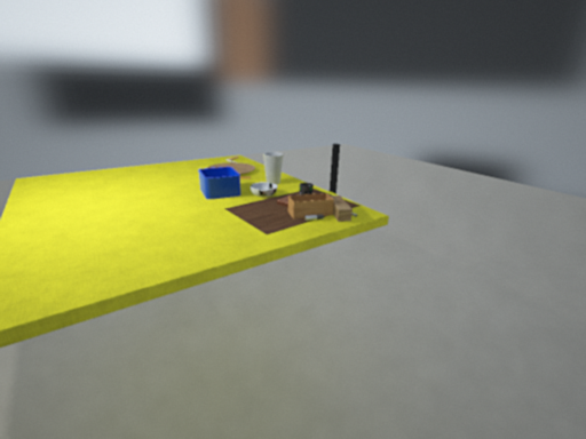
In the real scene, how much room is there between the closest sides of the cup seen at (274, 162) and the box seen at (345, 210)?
Approximately 0.269 m
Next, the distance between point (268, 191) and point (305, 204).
Approximately 0.191 m
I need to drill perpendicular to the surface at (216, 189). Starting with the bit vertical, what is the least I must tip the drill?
Approximately 90 degrees
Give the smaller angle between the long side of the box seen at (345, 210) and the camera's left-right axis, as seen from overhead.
Approximately 82 degrees
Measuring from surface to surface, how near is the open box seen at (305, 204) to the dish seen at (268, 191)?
Approximately 0.127 m
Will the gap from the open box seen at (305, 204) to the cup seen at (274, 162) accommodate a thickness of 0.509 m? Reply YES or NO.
NO
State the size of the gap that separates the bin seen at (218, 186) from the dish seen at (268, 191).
Approximately 0.032 m
